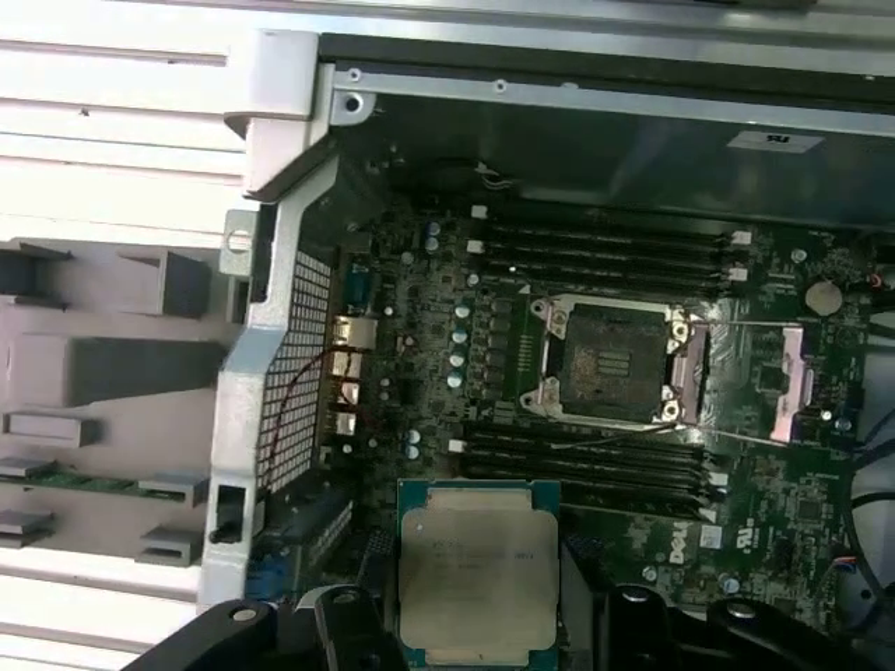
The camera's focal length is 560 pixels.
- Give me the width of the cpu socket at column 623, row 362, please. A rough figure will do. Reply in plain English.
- Around 93 mm, I'd say.
